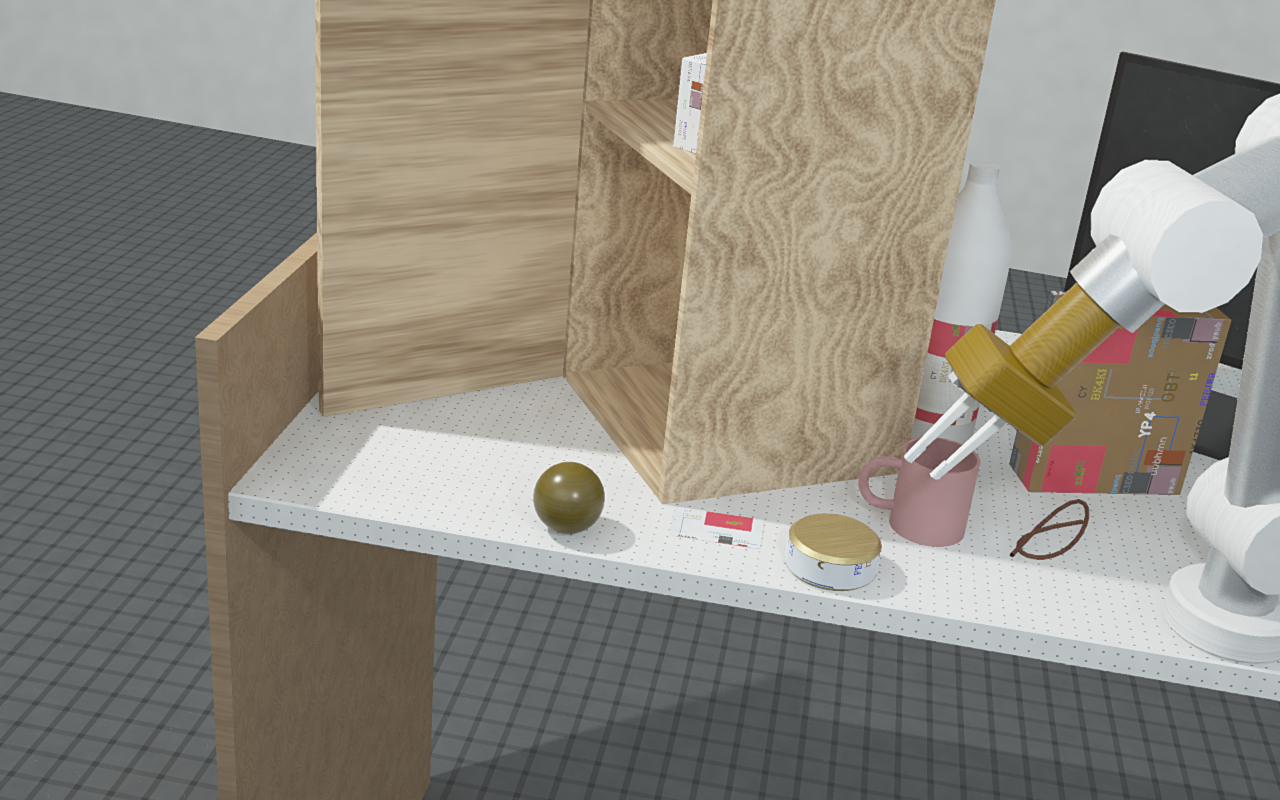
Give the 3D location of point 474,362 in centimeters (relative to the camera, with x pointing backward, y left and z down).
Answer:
(-156.8, 17.9, -4.1)

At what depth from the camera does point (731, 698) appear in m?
2.670

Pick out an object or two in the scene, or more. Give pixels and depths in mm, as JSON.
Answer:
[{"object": "mug", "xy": [925, 497], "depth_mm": 1360}]

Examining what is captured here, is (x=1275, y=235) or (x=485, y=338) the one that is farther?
(x=485, y=338)

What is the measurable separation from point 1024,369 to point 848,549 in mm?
272

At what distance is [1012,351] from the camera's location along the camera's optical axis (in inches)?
43.56

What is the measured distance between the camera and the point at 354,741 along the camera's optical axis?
1.909m

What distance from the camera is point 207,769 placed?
237.8cm

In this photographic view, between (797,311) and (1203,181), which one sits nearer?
(1203,181)

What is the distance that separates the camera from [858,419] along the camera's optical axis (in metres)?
1.452

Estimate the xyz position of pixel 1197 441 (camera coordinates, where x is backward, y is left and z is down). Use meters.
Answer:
(-1.616, -0.622, 0.046)

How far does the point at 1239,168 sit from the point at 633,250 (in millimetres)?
699

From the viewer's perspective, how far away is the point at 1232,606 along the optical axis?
4.115 ft

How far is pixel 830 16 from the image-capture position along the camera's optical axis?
1239 millimetres

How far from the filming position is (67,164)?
5.005m

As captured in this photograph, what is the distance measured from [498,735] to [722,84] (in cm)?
157.8

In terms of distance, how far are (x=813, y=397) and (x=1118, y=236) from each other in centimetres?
41.6

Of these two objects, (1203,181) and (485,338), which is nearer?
(1203,181)
